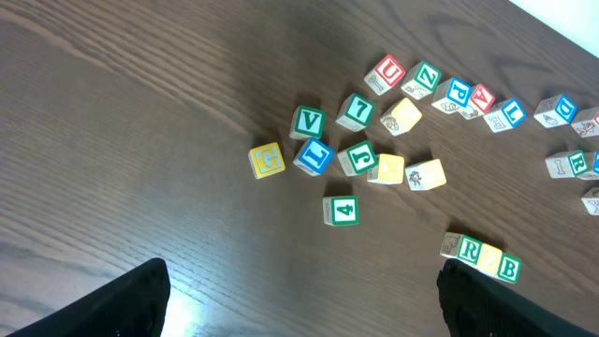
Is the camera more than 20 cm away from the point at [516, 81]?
yes
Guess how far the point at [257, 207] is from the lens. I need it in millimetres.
335 mm
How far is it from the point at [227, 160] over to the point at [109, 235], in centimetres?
13.8 cm
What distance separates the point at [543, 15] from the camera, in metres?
0.448 m
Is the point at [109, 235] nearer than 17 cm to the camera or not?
no
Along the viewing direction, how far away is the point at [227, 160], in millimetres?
333 mm
